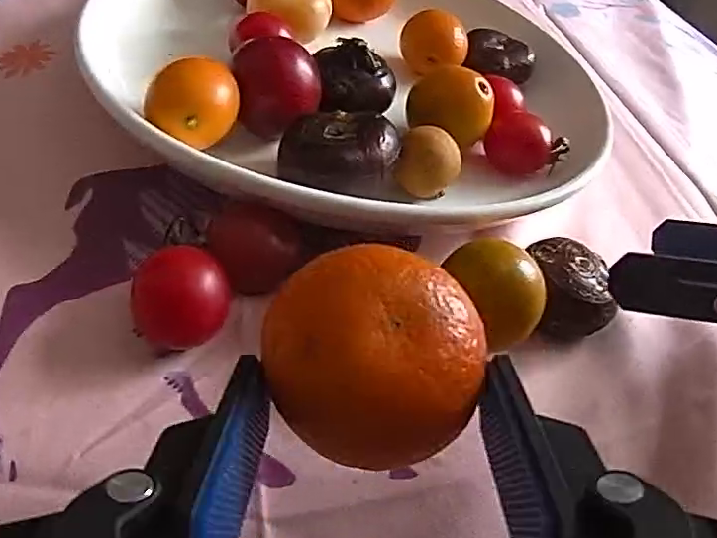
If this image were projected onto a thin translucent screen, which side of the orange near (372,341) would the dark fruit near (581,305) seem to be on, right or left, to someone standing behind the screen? left
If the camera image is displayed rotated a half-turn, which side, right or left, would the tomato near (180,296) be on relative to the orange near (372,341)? right
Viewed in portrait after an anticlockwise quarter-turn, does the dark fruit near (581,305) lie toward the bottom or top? top
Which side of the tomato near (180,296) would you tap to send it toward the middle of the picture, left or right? left
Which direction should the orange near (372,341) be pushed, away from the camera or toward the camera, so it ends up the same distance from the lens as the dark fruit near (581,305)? away from the camera
